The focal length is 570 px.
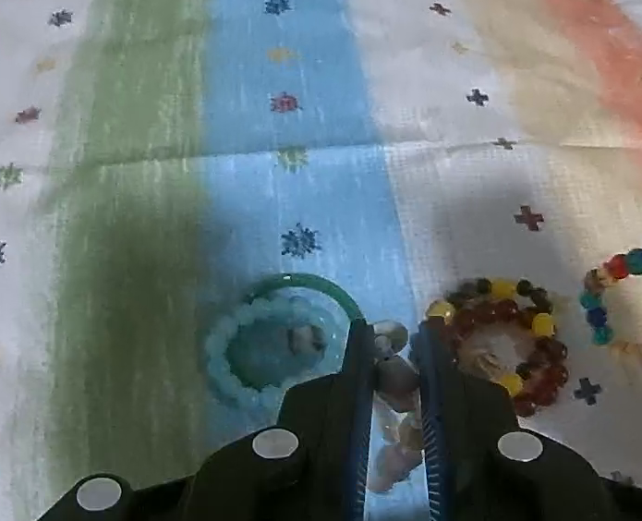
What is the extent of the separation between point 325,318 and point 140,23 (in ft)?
0.950

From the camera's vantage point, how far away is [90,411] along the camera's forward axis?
0.261 meters

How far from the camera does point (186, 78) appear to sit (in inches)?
15.28

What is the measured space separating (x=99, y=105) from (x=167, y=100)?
5.0 cm

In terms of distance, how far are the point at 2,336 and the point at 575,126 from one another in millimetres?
408

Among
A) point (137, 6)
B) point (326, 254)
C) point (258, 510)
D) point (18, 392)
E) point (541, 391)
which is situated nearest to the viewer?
point (258, 510)

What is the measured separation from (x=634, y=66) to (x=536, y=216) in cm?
23.1

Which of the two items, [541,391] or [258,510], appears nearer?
[258,510]

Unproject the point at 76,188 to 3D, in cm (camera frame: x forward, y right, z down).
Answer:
(32.8, -15.3, -4.1)

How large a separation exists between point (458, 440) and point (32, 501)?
0.783ft

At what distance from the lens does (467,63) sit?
1.360 ft

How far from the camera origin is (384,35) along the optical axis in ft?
1.396

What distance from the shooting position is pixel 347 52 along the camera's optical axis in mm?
413

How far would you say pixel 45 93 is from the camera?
1.212ft

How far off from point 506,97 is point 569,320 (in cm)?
18.4

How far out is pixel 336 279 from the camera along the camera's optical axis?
0.314 meters

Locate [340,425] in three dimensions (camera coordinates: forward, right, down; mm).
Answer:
(88, 3, 26)

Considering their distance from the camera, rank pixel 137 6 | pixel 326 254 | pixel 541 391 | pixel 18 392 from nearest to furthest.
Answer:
pixel 18 392 < pixel 541 391 < pixel 326 254 < pixel 137 6

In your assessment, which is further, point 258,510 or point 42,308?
point 42,308

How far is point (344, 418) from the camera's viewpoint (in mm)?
89

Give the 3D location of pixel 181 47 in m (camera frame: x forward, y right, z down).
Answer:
(0.404, -0.110, -0.159)

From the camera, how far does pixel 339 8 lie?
0.441m
